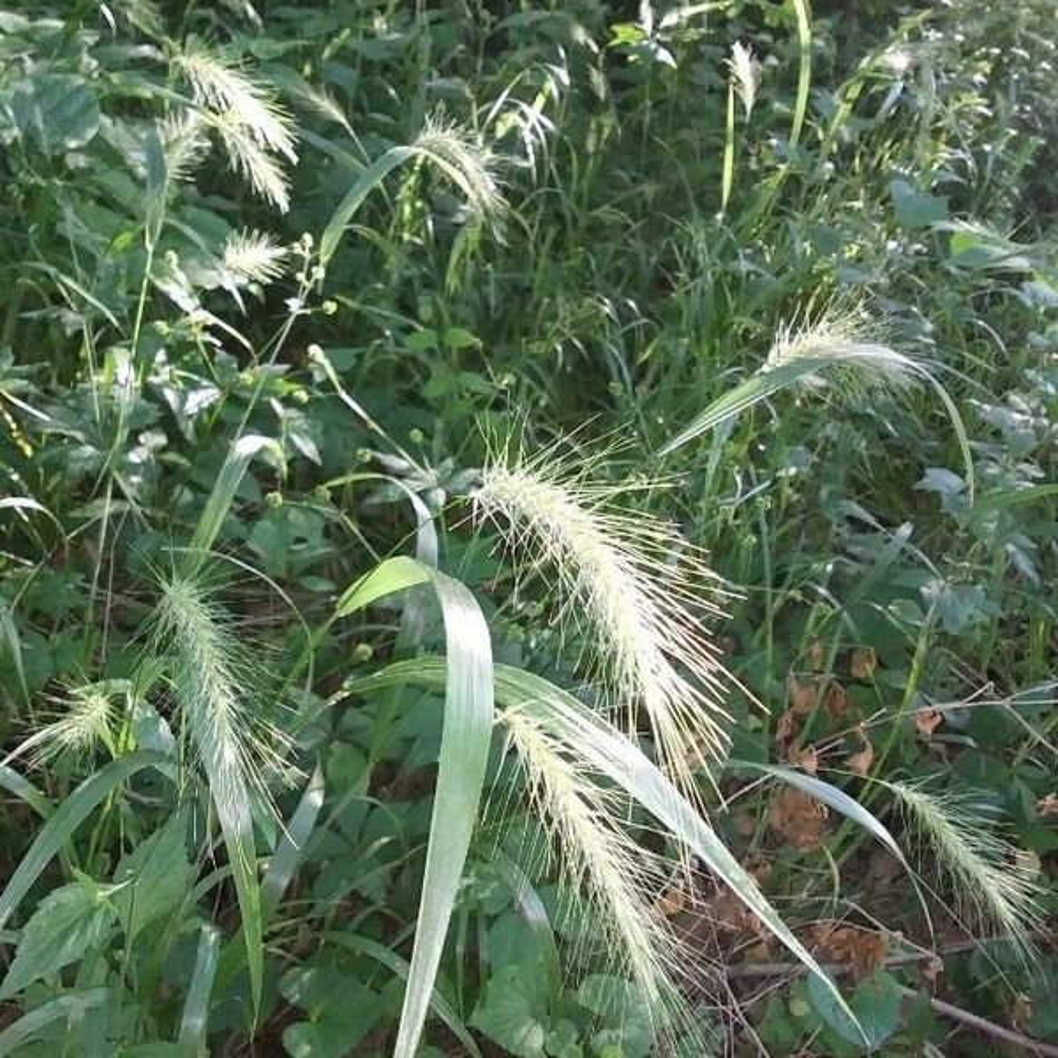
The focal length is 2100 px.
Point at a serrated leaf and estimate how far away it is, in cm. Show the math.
Pixel: (152, 877)
Edge pixels: (126, 935), (184, 817)
Apparent size = √((184 - 126)² + (935 - 817)²) = 131 px
Physical size ≈ 5.7 cm
Depth = focal length × physical size / apparent size = 2100 × 5.7 / 131 = 91.4 cm
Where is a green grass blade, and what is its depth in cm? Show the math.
Pixel: (628, 778)
Edge pixels: (417, 658), (854, 1018)
Apparent size = √((854 - 417)² + (1018 - 658)²) = 566 px
Physical size ≈ 22.4 cm
Depth = focal length × physical size / apparent size = 2100 × 22.4 / 566 = 83.1 cm
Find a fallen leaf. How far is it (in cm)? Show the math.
Pixel: (852, 947)
Edge pixels: (813, 931), (884, 960)
Apparent size = √((884 - 813)² + (960 - 931)²) = 77 px
Physical size ≈ 3.9 cm
Depth = focal length × physical size / apparent size = 2100 × 3.9 / 77 = 106.4 cm
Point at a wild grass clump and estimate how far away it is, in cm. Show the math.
Pixel: (619, 600)
Edge pixels: (524, 459), (722, 752)
Apparent size = √((722 - 524)² + (752 - 459)²) = 354 px
Physical size ≈ 14.7 cm
Depth = focal length × physical size / apparent size = 2100 × 14.7 / 354 = 87.2 cm
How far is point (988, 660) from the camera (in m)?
1.268
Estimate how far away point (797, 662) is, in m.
1.222
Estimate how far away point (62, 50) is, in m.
1.214
